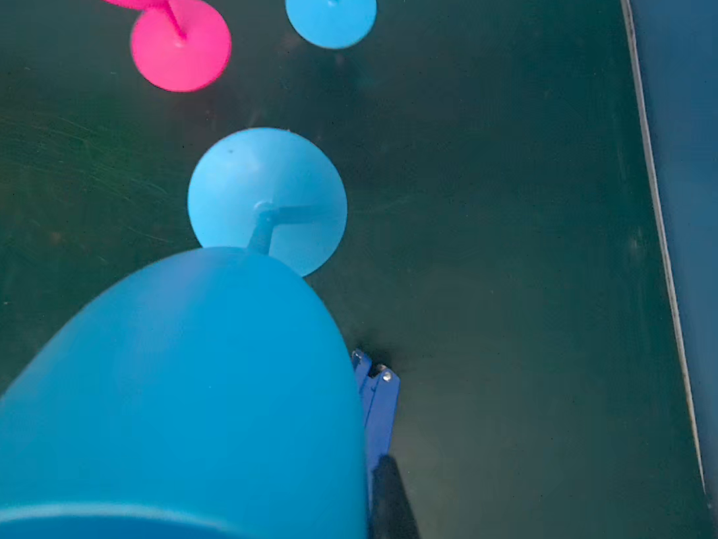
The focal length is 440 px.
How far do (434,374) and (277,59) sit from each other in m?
0.258

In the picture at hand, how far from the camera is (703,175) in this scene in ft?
1.241

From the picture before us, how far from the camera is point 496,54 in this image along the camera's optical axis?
36.1cm

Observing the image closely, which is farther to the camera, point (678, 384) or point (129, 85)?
point (678, 384)

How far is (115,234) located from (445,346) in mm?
253

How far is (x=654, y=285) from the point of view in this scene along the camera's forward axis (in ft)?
1.171

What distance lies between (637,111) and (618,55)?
49 mm

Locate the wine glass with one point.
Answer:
[166,415]

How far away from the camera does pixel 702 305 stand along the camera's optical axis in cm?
38.0

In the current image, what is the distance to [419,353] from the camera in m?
0.335

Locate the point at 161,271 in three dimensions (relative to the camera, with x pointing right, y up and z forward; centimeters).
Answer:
(-4.1, 0.0, 9.2)

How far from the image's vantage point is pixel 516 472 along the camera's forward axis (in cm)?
33.4

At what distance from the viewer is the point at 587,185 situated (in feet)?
1.177

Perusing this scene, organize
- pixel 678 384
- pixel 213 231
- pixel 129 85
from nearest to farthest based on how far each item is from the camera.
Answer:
pixel 213 231 < pixel 129 85 < pixel 678 384

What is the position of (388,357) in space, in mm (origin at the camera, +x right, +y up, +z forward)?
(21, -58, 332)

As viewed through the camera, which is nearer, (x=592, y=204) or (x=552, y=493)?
(x=552, y=493)

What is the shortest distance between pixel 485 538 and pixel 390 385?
0.126 metres

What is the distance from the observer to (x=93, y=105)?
32.7 cm

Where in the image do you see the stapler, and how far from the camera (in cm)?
(378, 408), 30.2 cm
